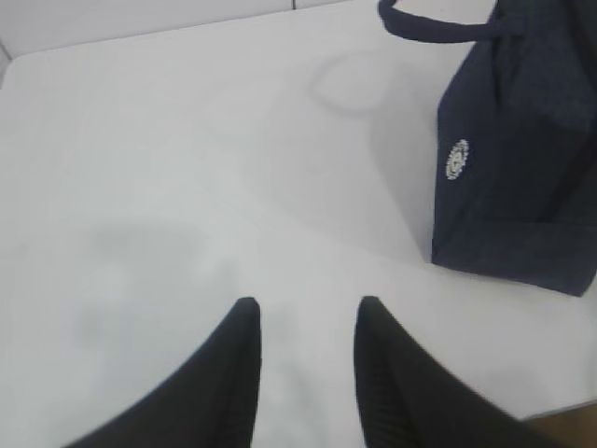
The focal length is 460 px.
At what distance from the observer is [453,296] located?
36.4 centimetres

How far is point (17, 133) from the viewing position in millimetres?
508

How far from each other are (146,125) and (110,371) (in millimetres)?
271

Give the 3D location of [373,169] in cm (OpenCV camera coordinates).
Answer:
(7.4, -3.9, 45.1)

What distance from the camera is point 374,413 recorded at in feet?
0.309

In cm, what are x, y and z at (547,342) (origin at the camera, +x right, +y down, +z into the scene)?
(18.2, 9.7, 33.9)

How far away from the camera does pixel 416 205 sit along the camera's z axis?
0.421 metres

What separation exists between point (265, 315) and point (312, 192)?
0.430 ft

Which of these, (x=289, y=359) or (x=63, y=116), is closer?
(x=289, y=359)

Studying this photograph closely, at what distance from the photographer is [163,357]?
0.343 metres

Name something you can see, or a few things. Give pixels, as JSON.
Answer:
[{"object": "lunch bag", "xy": [518, 159]}]

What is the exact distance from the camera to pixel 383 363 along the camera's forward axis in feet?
0.282

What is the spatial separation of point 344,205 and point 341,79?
19.0 cm

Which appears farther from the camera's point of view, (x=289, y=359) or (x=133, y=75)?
(x=133, y=75)

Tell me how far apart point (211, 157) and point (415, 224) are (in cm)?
21.5

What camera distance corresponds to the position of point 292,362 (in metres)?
0.337

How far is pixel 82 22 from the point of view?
0.592m
